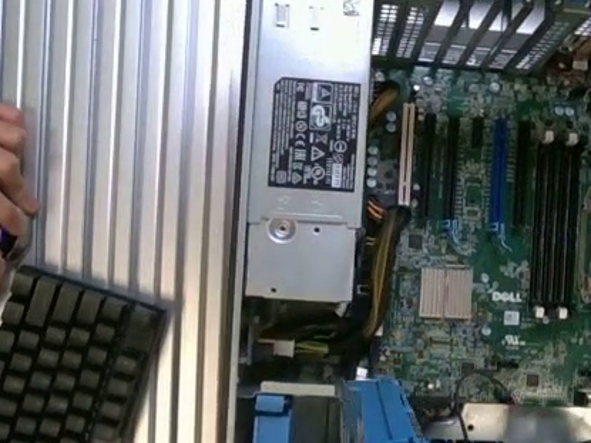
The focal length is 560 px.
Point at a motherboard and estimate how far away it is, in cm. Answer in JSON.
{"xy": [556, 274], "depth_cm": 48.7}
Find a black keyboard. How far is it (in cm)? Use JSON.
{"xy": [74, 345], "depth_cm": 45.5}
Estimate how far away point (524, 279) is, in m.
0.49
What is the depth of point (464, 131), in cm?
48.2
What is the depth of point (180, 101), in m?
0.49
